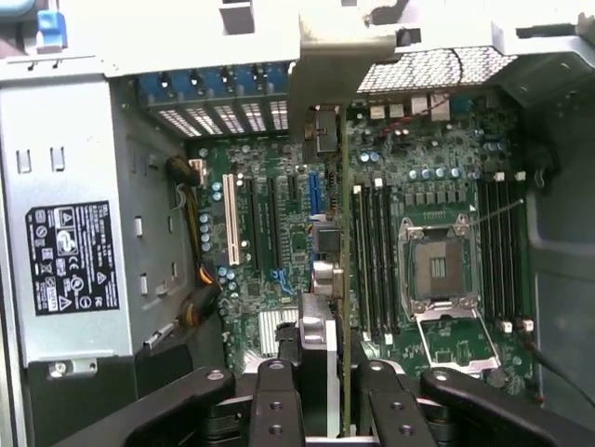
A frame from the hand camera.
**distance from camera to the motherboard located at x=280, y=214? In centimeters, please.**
The motherboard located at x=280, y=214 is at a depth of 36.0 cm.

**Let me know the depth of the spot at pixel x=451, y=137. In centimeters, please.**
Seen from the camera, the spot at pixel x=451, y=137 lies at a depth of 35.9 cm.

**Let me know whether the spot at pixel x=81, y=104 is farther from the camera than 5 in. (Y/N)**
Y

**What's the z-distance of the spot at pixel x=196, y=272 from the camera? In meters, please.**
The range from the camera to the spot at pixel x=196, y=272 is 0.358 m.

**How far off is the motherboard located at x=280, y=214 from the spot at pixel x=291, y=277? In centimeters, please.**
The 3D distance between the spot at pixel x=291, y=277 and the motherboard located at x=280, y=214 comes to 6.3 cm.

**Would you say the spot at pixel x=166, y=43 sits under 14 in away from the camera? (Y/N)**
Y

